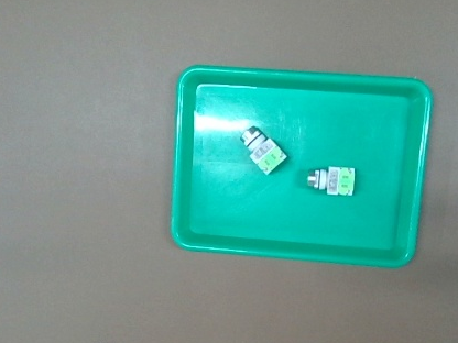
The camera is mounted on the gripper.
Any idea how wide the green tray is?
The green tray: about 33.4cm.
